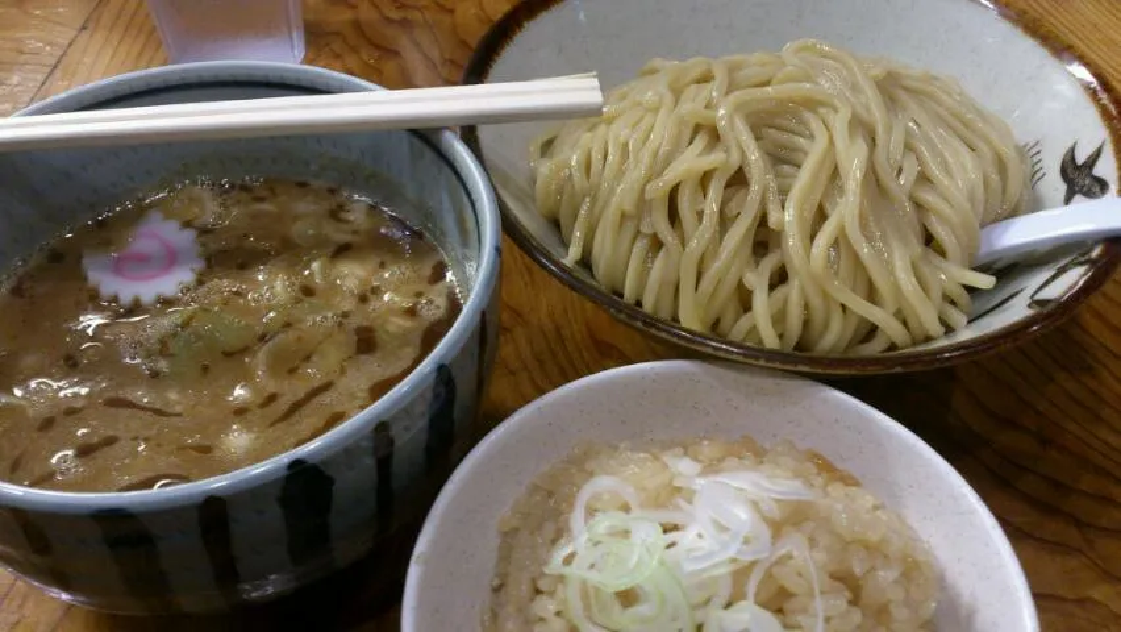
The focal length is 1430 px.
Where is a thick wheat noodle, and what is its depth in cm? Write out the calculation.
Location: (786, 199)
Endpoints: (537, 183), (1022, 207)
Size in pixels = sqrt((1022 - 537)^2 + (207 - 183)^2) = 486 px
Physical size ≈ 16.0 cm
Distance = focal length * physical size / size in pixels = 1430 * 16.0 / 486 = 47.1 cm
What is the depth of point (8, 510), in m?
0.336
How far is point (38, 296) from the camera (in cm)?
41.7
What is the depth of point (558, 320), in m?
0.492
